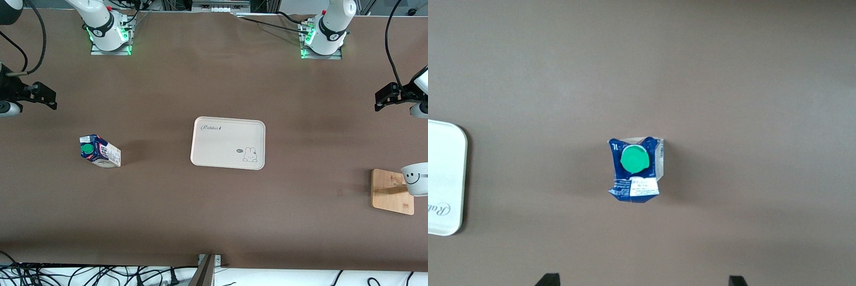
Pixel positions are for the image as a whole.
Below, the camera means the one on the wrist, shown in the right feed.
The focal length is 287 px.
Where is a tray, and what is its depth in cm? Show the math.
Pixel: (443, 178)
Edge pixels: (448, 123), (448, 235)
Size in pixels = 235 - 123 = 112 px
True size ≈ 21.8 cm
Distance = focal length · true size / size in pixels = 287 · 21.8 / 112 = 55.9 cm
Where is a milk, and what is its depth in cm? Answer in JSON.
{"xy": [635, 168], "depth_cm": 33.8}
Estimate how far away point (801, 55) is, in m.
0.508
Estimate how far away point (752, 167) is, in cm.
53.8
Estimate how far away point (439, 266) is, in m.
0.576
